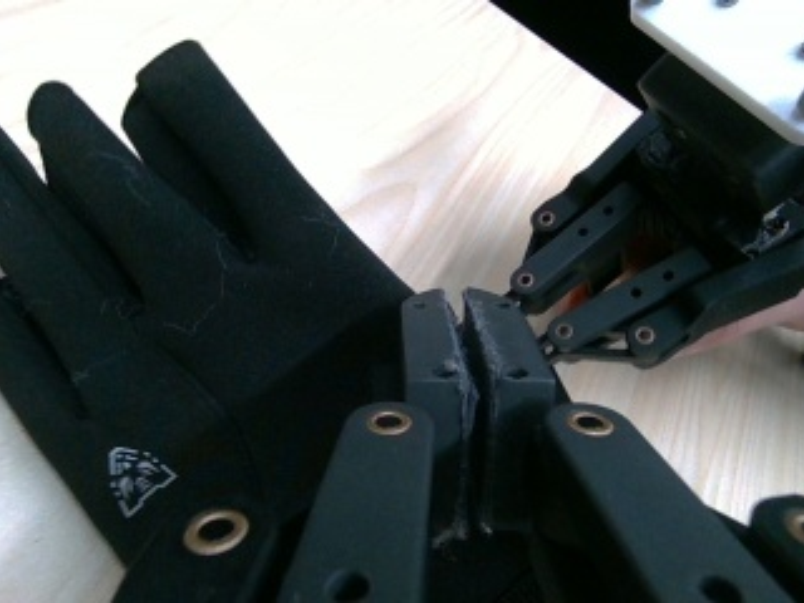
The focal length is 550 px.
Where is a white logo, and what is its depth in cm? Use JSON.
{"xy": [139, 471], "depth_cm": 12.8}
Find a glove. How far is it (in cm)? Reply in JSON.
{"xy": [179, 332], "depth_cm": 16.5}
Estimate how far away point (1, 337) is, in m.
0.137
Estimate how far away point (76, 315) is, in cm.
15.4
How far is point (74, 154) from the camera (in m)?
0.175
